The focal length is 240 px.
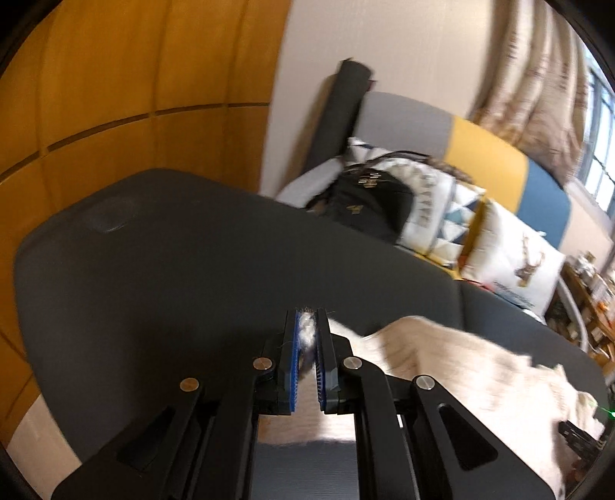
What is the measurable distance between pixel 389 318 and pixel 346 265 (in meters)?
0.109

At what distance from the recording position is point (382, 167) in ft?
2.460

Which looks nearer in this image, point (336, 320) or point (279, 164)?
point (336, 320)

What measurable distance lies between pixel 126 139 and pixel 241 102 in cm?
56.8

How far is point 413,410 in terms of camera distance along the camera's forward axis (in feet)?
0.204

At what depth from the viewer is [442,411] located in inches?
2.22

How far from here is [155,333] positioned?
8.87 inches

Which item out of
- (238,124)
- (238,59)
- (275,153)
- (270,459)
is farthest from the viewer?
(275,153)

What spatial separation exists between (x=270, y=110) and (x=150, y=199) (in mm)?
885

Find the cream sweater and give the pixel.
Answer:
[442,357]

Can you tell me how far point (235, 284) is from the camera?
300mm

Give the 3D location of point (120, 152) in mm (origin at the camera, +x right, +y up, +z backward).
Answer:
(-545, 318, -501)

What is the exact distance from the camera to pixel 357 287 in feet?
1.075

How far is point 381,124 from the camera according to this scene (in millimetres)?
787

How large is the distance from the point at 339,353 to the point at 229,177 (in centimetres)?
111.5

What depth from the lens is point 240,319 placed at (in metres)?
0.260

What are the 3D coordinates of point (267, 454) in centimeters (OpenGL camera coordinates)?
(-3.3, -18.3, -16.4)

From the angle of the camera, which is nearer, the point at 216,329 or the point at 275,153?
the point at 216,329

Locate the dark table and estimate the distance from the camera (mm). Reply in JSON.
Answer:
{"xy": [191, 260], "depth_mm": 322}
